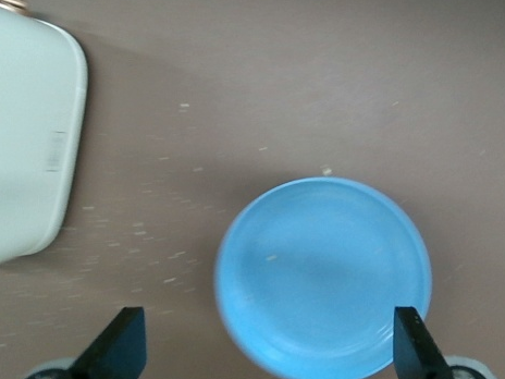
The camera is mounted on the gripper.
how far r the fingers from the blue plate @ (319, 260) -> around 255 mm
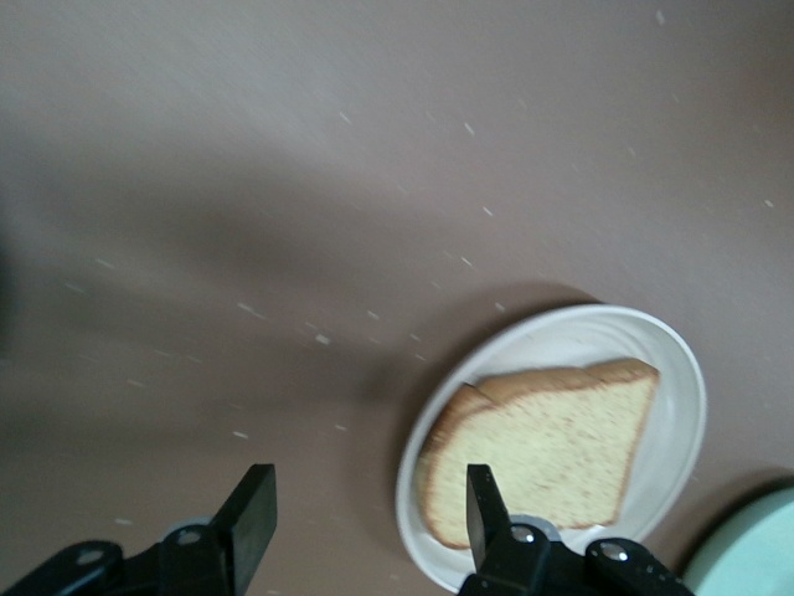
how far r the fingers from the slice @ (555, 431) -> around 150 mm
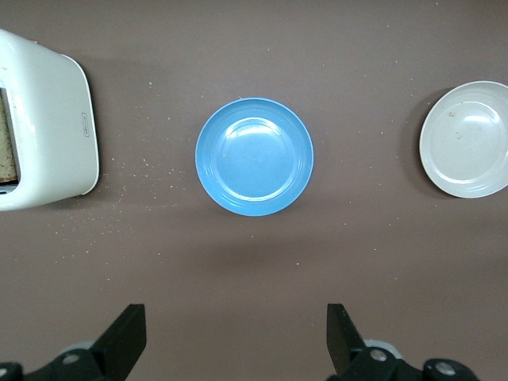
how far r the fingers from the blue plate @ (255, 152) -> around 393 mm
